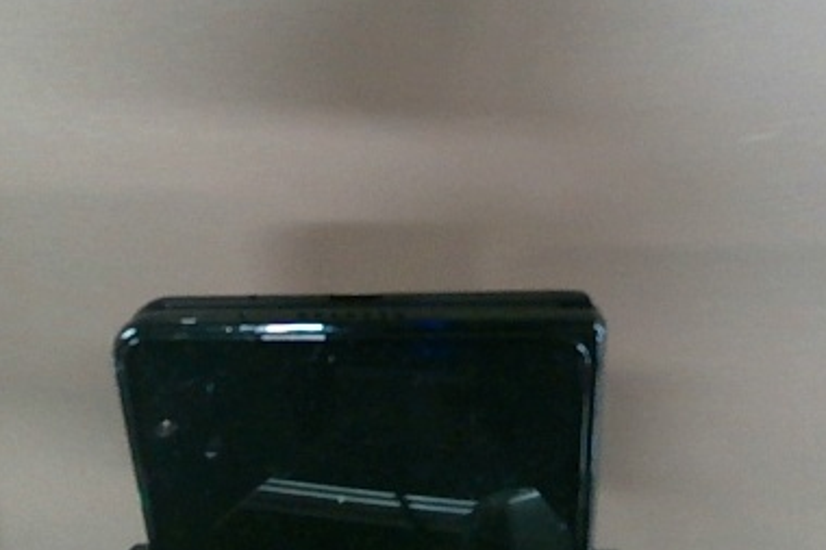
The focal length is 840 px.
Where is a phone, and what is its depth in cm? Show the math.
Location: (364, 468)
Edge pixels: (150, 542), (587, 539)
Apparent span = sqrt((587 - 150)**2 + (542 - 539)**2) = 437 px
Actual span ~ 7.0 cm
Depth = focal length * actual span / apparent span = 840 * 7.0 / 437 = 13.5 cm
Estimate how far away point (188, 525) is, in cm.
13.3
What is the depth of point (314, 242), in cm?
18.8
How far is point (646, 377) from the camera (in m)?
0.196
